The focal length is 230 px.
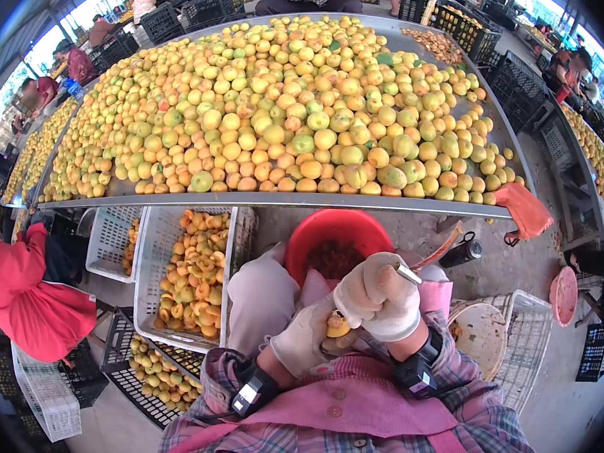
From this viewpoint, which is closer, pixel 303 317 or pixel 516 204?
pixel 303 317

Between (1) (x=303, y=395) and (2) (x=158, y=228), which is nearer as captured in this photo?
(1) (x=303, y=395)

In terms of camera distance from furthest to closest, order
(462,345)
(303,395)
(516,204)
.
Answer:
(462,345)
(516,204)
(303,395)

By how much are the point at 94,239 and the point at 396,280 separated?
43.10 inches

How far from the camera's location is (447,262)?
2.521ft

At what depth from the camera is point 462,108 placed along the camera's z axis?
1.952 feet

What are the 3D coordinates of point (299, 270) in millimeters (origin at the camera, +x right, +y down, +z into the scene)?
(-9, 127, 658)

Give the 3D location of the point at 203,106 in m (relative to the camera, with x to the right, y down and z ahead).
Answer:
(-0.270, -0.331, 0.536)

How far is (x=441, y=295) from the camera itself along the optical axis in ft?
1.16

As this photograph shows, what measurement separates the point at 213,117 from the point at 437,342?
2.120ft

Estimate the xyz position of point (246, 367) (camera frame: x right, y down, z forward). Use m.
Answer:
(-0.076, 0.192, 0.269)

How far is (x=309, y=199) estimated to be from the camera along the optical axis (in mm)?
452

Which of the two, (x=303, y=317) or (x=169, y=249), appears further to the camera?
(x=169, y=249)

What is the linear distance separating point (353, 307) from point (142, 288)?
71.9 centimetres

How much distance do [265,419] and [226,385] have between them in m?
0.08

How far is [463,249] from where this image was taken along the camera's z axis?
644 mm

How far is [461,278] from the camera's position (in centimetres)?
78.4

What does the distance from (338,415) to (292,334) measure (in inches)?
4.77

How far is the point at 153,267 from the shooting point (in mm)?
692

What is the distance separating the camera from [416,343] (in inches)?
9.02

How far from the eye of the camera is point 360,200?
1.475 ft

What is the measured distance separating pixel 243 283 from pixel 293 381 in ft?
0.63

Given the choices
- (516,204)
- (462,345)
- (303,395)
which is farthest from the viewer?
(462,345)
